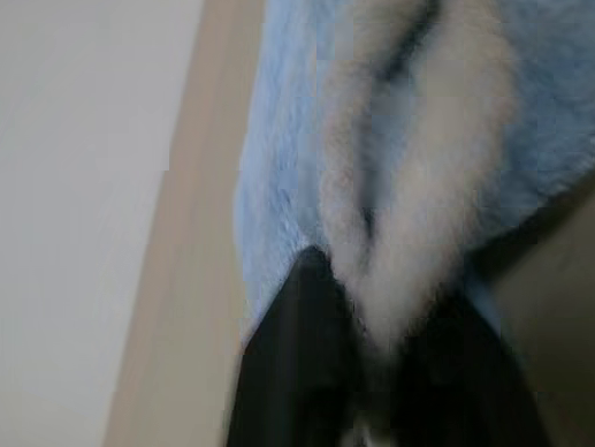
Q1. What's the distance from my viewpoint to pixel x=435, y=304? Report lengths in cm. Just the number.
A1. 6.3

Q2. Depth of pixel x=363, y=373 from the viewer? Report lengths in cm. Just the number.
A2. 6.6

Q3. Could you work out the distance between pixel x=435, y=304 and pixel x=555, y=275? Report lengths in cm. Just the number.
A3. 2.7

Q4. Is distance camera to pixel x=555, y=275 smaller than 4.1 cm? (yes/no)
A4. No.

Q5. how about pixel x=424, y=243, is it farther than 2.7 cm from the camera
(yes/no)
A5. Yes.

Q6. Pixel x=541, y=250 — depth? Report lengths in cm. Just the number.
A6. 7.5

